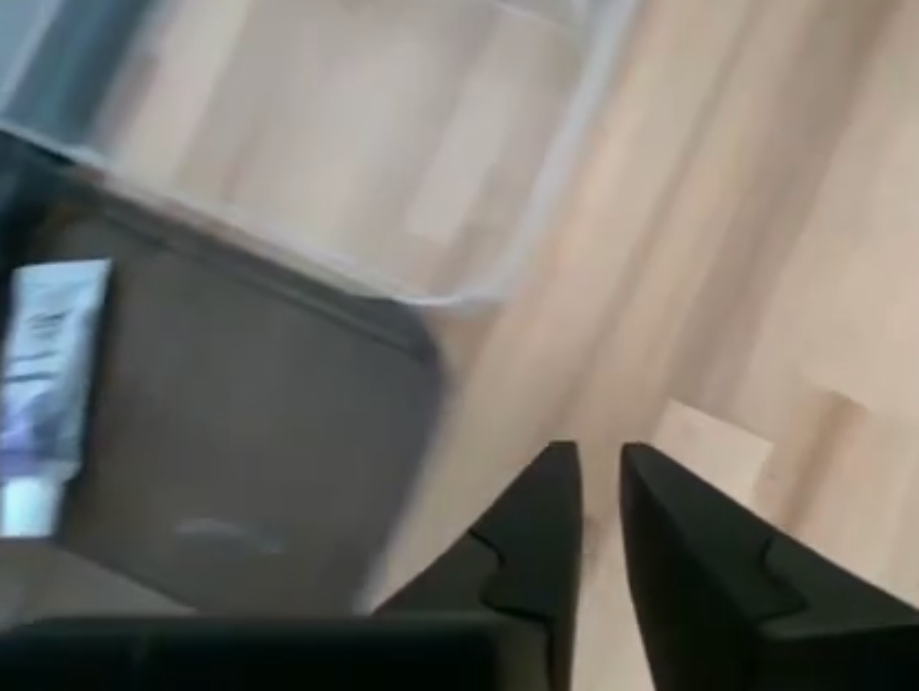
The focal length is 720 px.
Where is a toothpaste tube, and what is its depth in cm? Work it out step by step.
Position in the image: (58, 289)
Edge pixels: (23, 535), (63, 263)
Span in the image = sqrt((63 - 23)^2 + (535 - 263)^2) = 275 px
Physical span ≈ 9.9 cm
Depth = focal length * physical span / span in the image = 720 * 9.9 / 275 = 25.9 cm
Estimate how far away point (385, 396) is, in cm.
26.8
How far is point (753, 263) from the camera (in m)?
0.268
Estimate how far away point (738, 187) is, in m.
0.271
